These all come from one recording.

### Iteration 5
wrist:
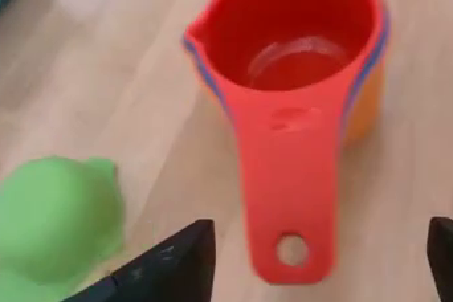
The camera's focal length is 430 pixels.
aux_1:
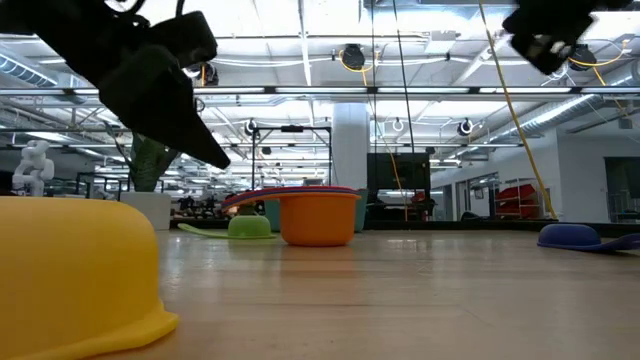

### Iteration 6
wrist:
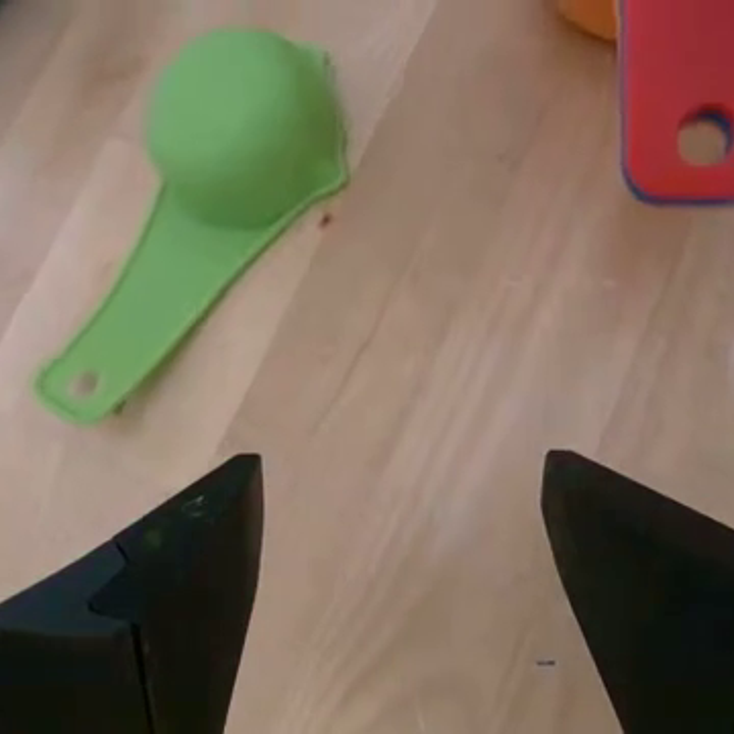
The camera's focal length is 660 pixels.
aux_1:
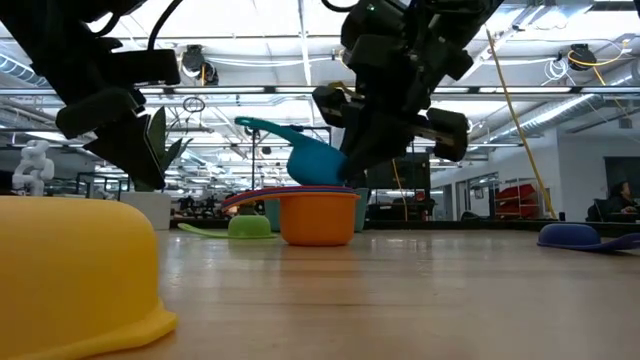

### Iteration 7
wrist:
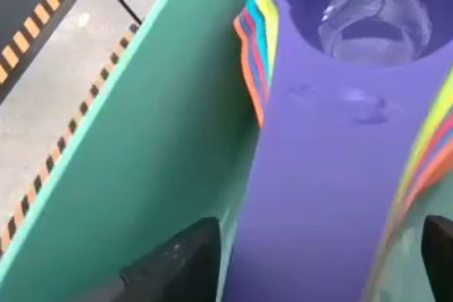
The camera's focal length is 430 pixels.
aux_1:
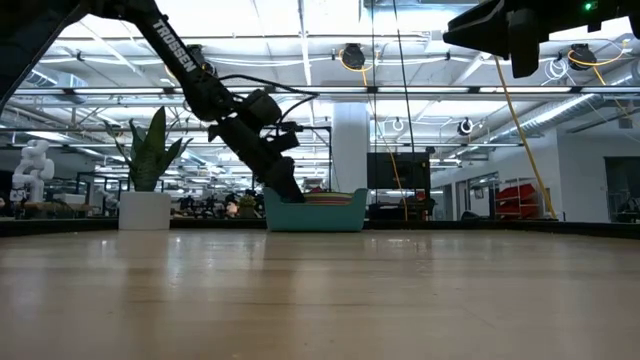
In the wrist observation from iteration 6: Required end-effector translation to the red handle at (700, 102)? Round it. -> 6 cm right, 6 cm up and 4 cm forward in the gripper frame.
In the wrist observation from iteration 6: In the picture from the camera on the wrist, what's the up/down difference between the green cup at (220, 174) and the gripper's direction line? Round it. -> A correction of 4 cm up.
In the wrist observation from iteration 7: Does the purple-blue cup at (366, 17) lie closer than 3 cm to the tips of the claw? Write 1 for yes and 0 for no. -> 0
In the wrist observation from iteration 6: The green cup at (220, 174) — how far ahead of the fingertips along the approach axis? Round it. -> Around 10 cm to go.
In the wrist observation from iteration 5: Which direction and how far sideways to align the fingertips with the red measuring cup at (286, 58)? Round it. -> Maybe 1 cm left.
